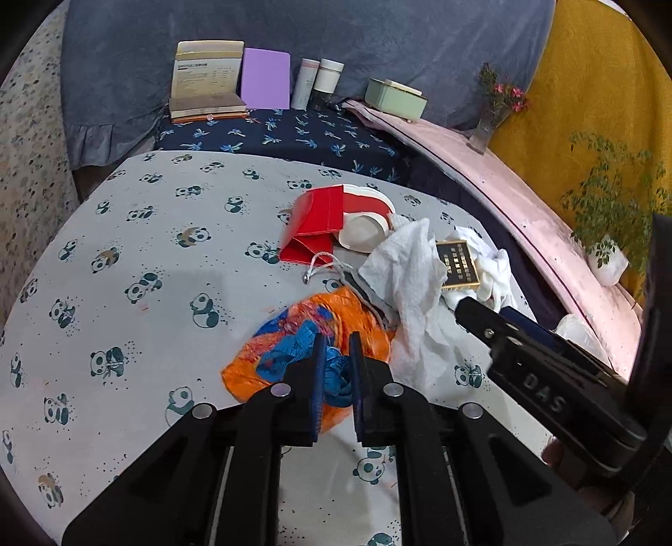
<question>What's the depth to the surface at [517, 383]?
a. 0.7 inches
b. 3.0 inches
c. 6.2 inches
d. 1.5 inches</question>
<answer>b</answer>
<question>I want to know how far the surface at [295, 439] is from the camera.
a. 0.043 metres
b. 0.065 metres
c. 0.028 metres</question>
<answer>b</answer>
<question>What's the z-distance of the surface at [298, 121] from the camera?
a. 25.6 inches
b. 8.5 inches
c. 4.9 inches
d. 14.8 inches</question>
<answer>a</answer>
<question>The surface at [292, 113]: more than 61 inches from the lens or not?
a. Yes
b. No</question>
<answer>b</answer>
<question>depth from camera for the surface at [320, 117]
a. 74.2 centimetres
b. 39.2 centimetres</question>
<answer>a</answer>
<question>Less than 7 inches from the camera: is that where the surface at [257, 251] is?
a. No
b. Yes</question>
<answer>a</answer>
